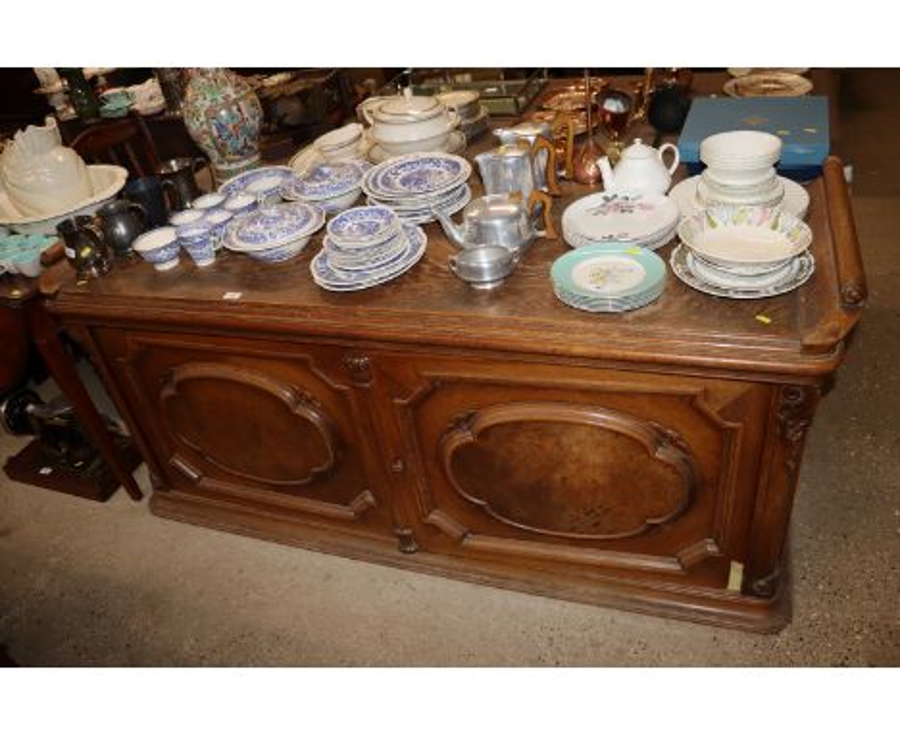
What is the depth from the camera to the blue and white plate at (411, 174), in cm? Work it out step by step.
Edge pixels: (364, 180), (472, 171)
Actual size parallel to the image plane ≈ 28.8 cm
Size in the image = √((472 − 364)² + (180 − 171)²) = 108 px
Focal length ≈ 710 px
Depth = focal length × actual size ÷ size in the image = 710 × 28.8 ÷ 108 = 189.3 cm
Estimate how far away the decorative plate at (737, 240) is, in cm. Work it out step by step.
Edge pixels: (677, 236), (813, 236)
Actual size parallel to the image plane ≈ 28.3 cm
Size in the image = 813 − 677 = 136 px
Depth = focal length × actual size ÷ size in the image = 710 × 28.3 ÷ 136 = 147.7 cm
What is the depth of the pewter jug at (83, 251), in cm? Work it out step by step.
Edge pixels: (74, 216), (96, 277)
Actual size parallel to the image plane ≈ 17.0 cm
Size in the image = √((96 − 74)² + (277 − 216)²) = 65 px
Depth = focal length × actual size ÷ size in the image = 710 × 17.0 ÷ 65 = 185.7 cm
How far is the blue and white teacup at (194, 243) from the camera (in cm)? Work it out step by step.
Edge pixels: (202, 220), (201, 267)
Actual size parallel to the image plane ≈ 12.0 cm
Size in the image = √((202 − 201)² + (267 − 220)²) = 47 px
Depth = focal length × actual size ÷ size in the image = 710 × 12.0 ÷ 47 = 181.3 cm
